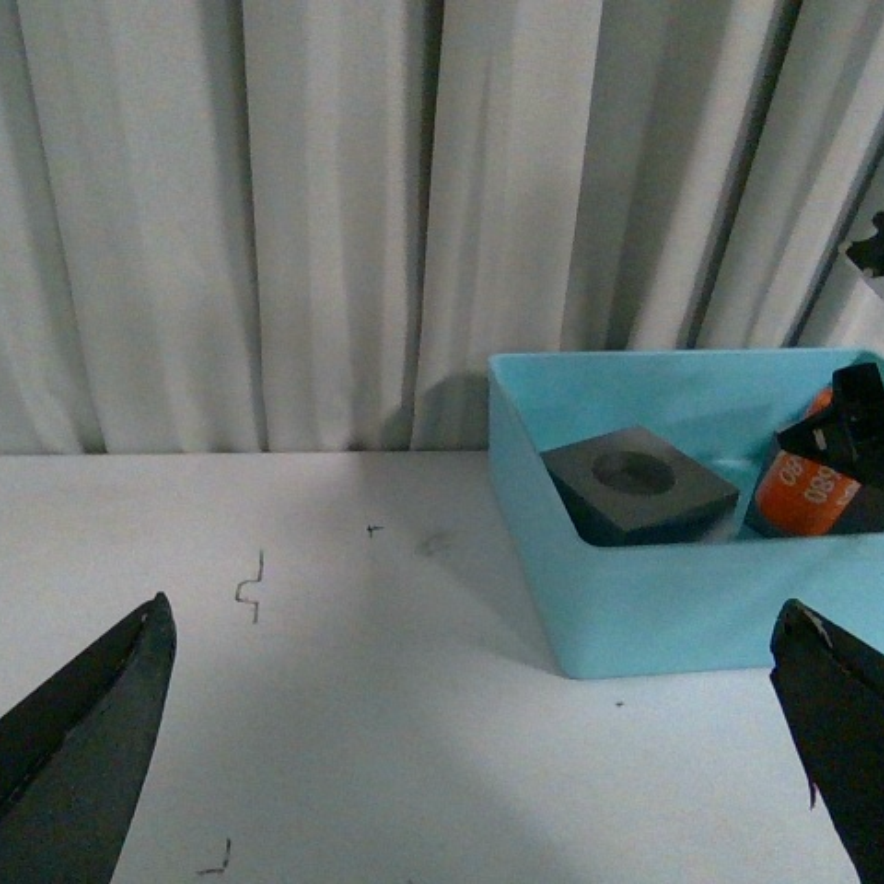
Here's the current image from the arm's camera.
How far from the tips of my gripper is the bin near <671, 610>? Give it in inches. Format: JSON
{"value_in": 12.5}
